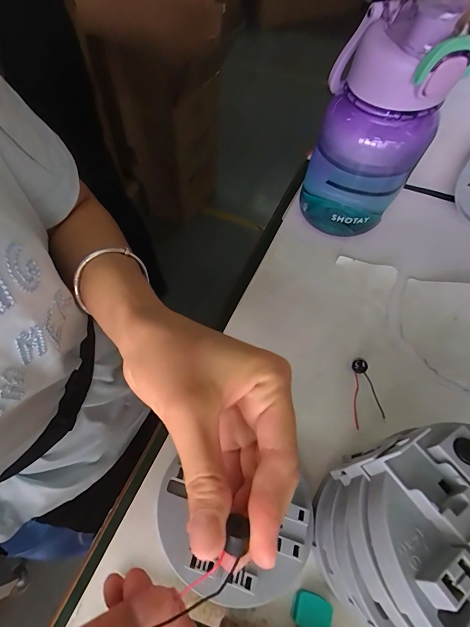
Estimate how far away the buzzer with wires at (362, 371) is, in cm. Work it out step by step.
Opposite edges: (362, 358), (383, 419)
Actual size ≈ 5.2 cm
Apparent size = sqrt((383 - 362)^2 + (419 - 358)^2) = 65 px
Focal length ≈ 320 px
Depth = focal length * actual size / apparent size = 320 * 5.2 / 65 = 25.6 cm
